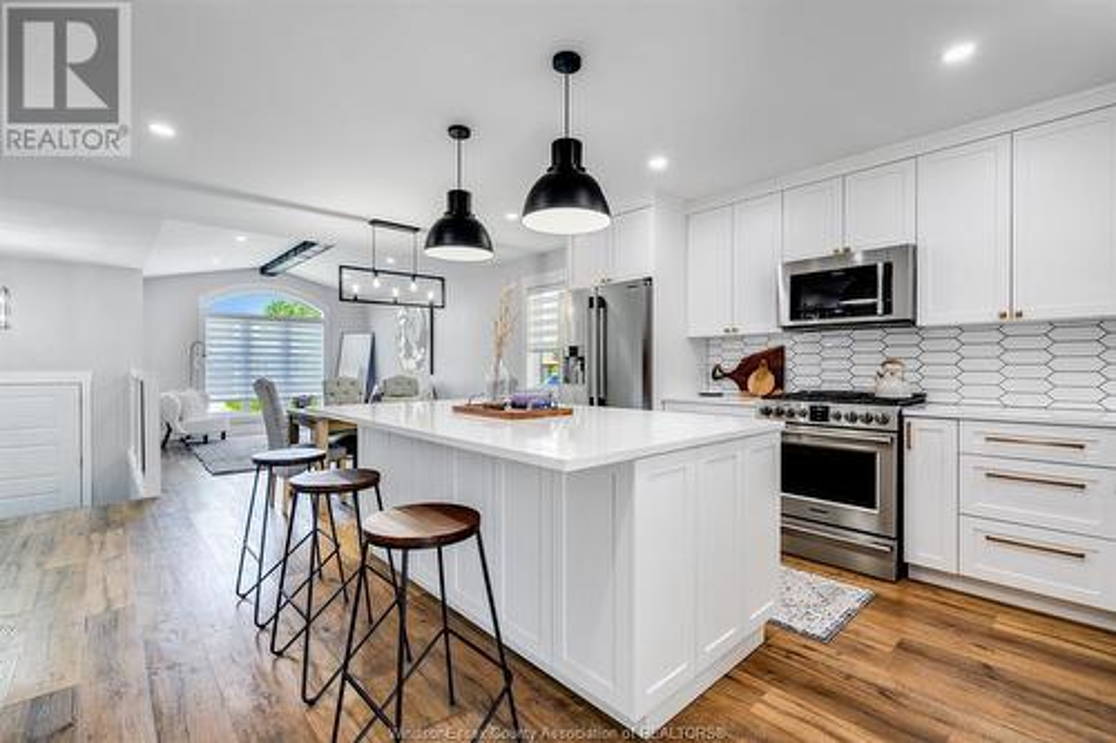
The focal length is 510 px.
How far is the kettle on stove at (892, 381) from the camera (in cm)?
304.4
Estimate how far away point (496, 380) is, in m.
2.607
